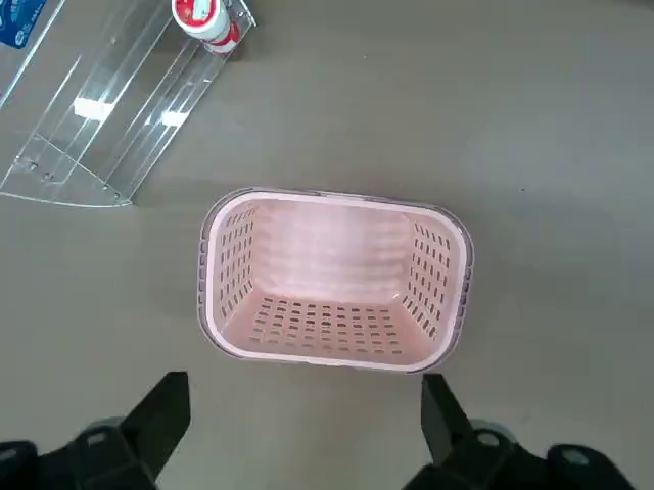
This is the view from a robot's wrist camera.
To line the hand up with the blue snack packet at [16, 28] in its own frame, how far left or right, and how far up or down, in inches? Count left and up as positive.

(10.5, 8.6)

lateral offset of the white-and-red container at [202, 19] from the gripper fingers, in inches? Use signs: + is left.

5.3

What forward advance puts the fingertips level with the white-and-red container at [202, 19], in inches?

12.0

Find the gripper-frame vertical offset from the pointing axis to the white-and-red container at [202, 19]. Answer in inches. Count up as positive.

10.4

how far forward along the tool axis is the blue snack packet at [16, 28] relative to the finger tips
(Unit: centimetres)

21.2

